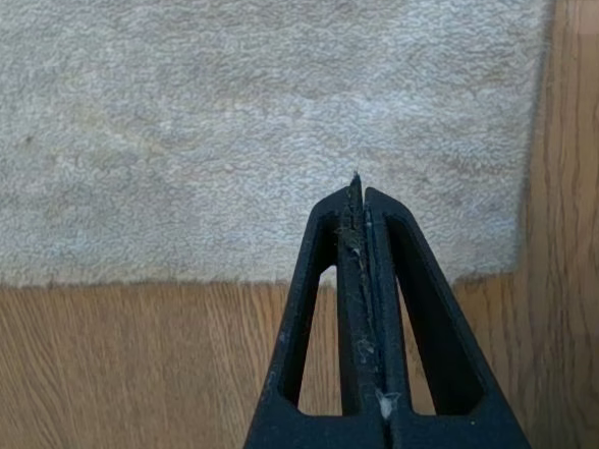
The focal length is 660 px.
camera range to the surface at column 467, row 46: 415 mm.
lens-to-surface at column 570, row 367 distance: 518 mm.
lens-to-surface at column 16, row 345 distance: 526 mm.
the surface at column 61, row 114 observed depth: 445 mm.
distance from camera to the surface at column 252, row 122: 442 mm.
relative depth the surface at column 138, row 349 wrt the surface at column 189, row 35: 98 mm.
Distance (the surface at column 252, row 122, the surface at column 16, row 345): 272 mm.
